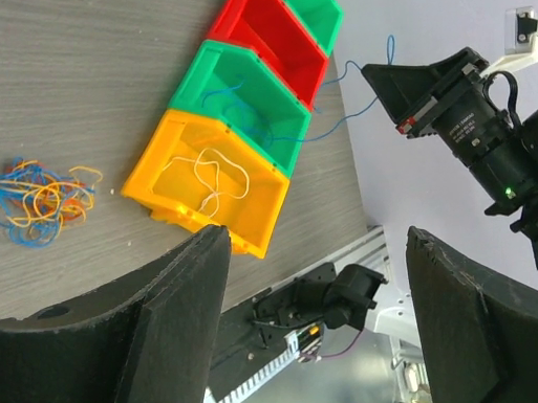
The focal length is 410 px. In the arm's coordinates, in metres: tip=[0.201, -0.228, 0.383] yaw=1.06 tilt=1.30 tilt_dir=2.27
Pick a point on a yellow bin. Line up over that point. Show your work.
Yellow bin: at (197, 175)
Spot straight below the gripper: left of the picture
Offset right in the picture: about 0.203 m
Offset up in the picture: about 0.127 m
Picture right, in the arm's axes = (cos(yaw), sin(yaw)) = (cos(1.06), sin(1.06)) = (0.489, 0.872)
Picture up, in the arm's axes = (-sin(yaw), cos(yaw)) = (-0.872, 0.489)
Move = offset right * picture right + offset up * picture up = 0.203 * (0.489, 0.872) + 0.127 * (-0.872, 0.489) = (-0.011, 0.239) m
New position = tip + move = (0.201, -0.228) + (-0.011, 0.239) = (0.190, 0.011) m
Distance to move = sqrt((-0.011)^2 + 0.239^2) = 0.239 m
Lined up before the move (within 0.02 m)? 0.239 >= 0.02, so no
